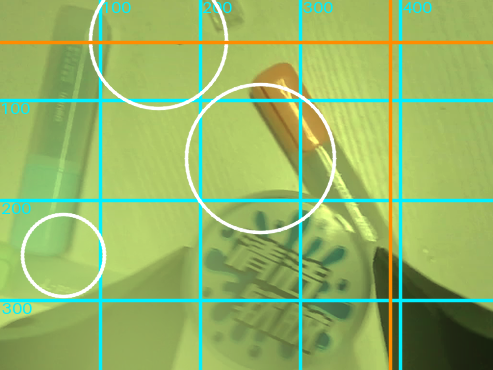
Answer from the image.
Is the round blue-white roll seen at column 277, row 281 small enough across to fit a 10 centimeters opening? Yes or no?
Yes.

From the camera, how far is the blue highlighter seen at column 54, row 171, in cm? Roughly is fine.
17 centimeters.

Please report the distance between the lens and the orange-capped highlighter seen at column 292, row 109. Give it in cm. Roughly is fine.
18 centimeters.

